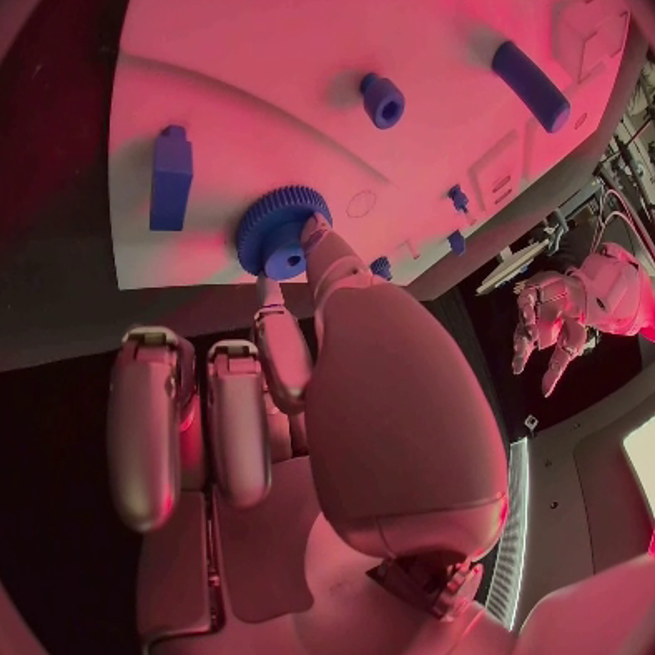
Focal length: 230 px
Out of pixel x=434, y=113 and pixel x=484, y=153, which one is the farther away?
The farther one is pixel x=484, y=153.
So how far away from us is the gear at x=285, y=230 in this picture? Round it.
It's about 11 cm away.
Give me the range from the camera to pixel x=225, y=188. Round it.
The camera is 9 cm from pixel x=225, y=188.
i need the depth for the blue block at x=172, y=177
Round it.
The depth is 5 cm.
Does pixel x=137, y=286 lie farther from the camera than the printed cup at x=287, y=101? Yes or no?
No printed cup in view, so I can't say.
